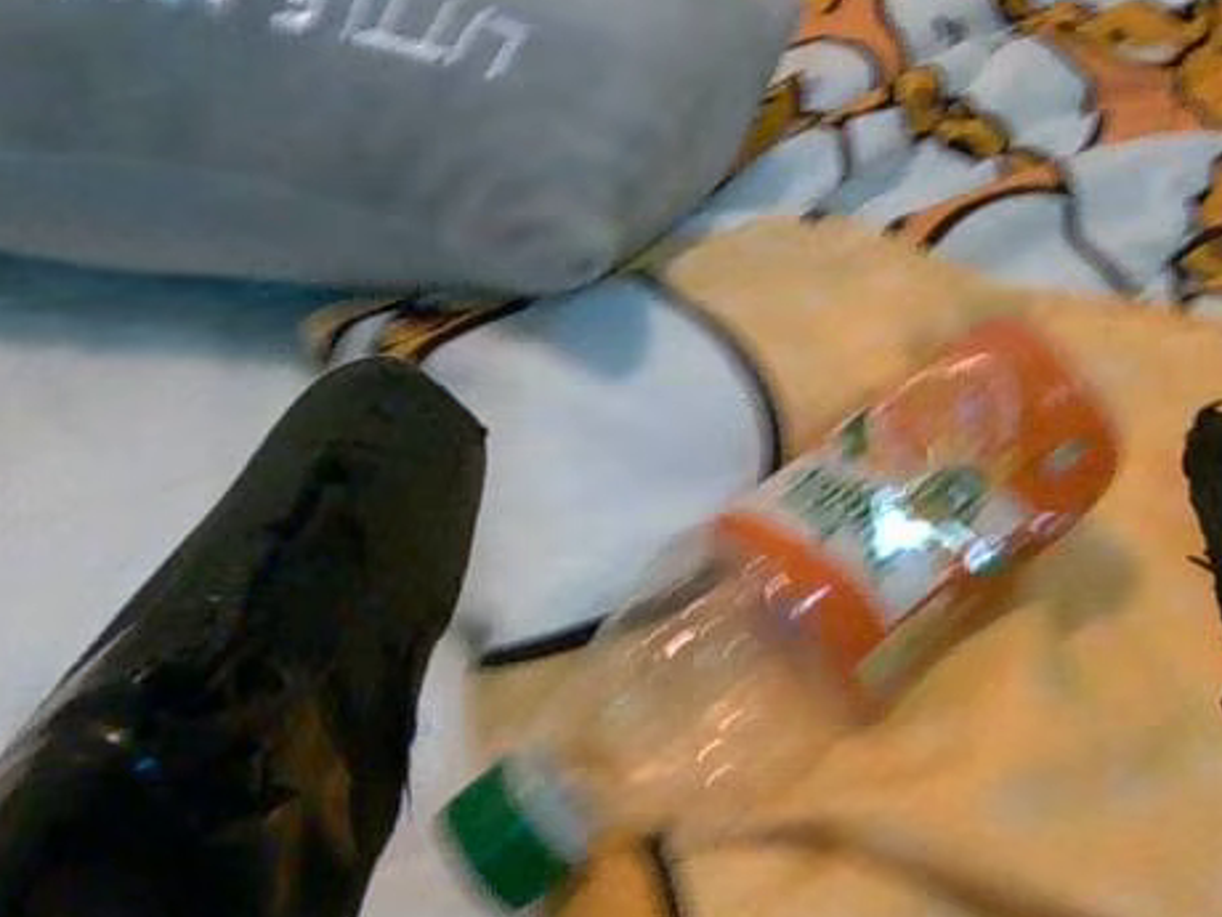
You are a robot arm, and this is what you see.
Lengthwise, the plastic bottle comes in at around 17.4 centimetres.
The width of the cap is 1.6 centimetres.
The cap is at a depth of 23.1 centimetres.
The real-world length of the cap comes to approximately 2.9 centimetres.
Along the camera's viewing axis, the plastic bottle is 23.8 centimetres out.
